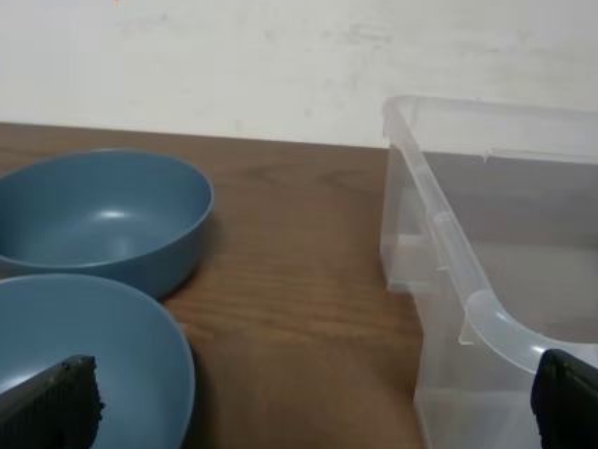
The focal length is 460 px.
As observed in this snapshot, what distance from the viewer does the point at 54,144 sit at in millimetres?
561

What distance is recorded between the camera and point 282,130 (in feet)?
1.983

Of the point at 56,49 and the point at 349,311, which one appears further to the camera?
the point at 56,49

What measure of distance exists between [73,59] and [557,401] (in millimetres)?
634

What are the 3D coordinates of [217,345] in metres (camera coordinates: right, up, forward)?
(-0.056, -0.082, 0.314)

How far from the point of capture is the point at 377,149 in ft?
1.999

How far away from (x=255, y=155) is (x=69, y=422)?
1.622 ft

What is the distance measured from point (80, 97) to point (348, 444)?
21.24 inches

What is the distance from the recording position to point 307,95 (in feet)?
1.894

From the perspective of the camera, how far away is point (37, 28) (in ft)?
1.806

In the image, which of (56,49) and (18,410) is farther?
(56,49)

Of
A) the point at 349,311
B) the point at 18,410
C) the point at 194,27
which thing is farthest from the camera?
the point at 194,27

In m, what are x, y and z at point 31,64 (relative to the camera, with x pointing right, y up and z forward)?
(-0.337, 0.202, 0.573)

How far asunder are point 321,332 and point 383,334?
0.149ft

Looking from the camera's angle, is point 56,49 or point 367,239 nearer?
point 367,239

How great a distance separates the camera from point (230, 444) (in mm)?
257

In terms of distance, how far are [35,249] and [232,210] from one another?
174 millimetres

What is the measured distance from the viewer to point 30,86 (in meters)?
0.588

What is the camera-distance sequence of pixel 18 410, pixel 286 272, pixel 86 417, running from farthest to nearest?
1. pixel 286 272
2. pixel 86 417
3. pixel 18 410

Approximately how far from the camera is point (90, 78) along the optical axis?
57.9cm

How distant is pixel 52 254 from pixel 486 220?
379mm

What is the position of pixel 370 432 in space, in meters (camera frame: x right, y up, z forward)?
(0.042, -0.122, 0.268)

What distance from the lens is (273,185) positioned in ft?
1.670
